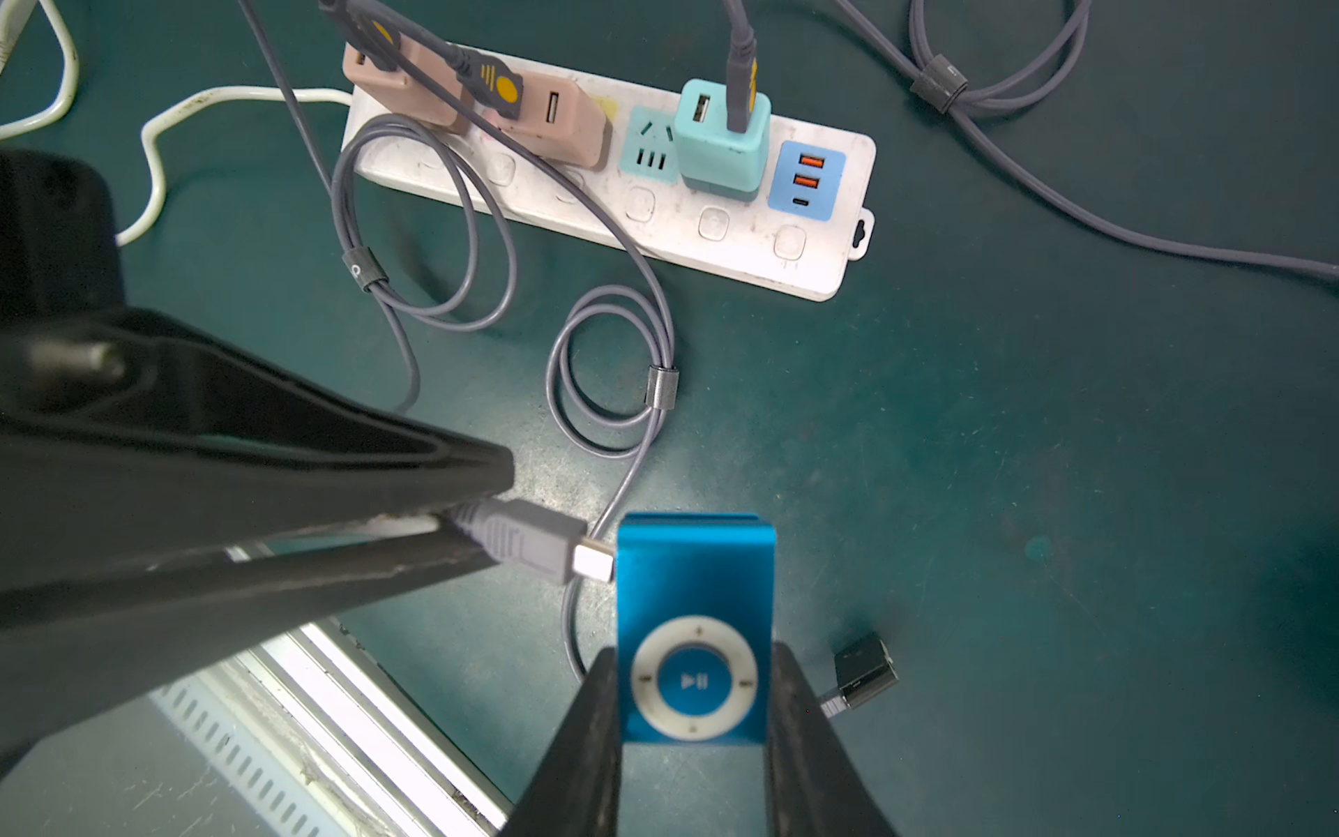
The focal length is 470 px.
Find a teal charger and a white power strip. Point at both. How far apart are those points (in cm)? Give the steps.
Teal charger: pixel (722, 158), depth ≈ 21.6 cm
White power strip: pixel (750, 242), depth ≈ 25.2 cm
Difference in the image plane ≈ 3.0 cm
Depth difference = 25.2 - 21.6 = 3.6 cm
Distance = √(difference in the image plane² + depth difference²) = √(3.0² + 3.6²) = 4.7 cm
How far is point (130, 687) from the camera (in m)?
0.07
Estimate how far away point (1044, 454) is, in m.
0.26
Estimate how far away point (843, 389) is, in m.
0.28
